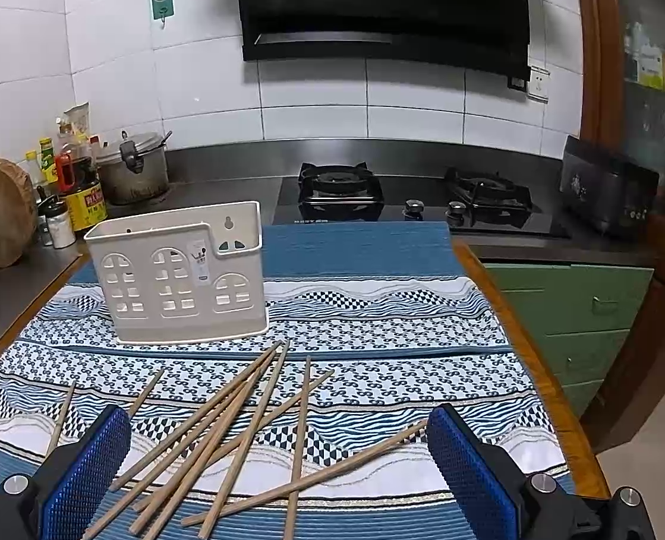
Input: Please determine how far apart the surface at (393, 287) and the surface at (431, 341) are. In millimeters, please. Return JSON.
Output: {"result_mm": 127}
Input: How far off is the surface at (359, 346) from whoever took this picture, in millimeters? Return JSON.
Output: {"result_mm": 395}
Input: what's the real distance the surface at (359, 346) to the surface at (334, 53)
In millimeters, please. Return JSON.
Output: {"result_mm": 896}
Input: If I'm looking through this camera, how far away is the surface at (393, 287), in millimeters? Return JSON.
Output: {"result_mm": 513}
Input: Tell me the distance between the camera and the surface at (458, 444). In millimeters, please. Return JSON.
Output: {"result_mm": 88}
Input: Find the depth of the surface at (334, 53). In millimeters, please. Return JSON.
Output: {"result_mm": 936}
